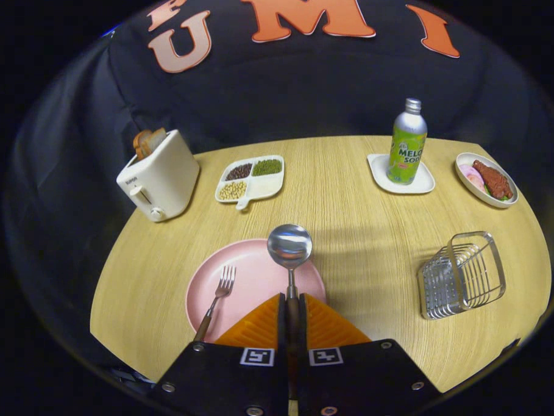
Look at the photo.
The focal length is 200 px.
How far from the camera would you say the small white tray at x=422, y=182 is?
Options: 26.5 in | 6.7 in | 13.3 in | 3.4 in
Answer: 13.3 in
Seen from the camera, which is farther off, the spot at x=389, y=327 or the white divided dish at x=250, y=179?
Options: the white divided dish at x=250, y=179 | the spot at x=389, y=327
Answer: the white divided dish at x=250, y=179
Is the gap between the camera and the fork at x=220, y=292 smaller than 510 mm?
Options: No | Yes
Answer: Yes
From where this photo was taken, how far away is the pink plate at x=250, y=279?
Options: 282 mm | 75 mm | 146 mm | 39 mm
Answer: 282 mm
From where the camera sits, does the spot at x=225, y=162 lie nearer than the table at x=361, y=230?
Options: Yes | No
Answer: No
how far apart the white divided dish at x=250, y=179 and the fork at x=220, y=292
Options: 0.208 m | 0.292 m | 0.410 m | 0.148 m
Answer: 0.292 m
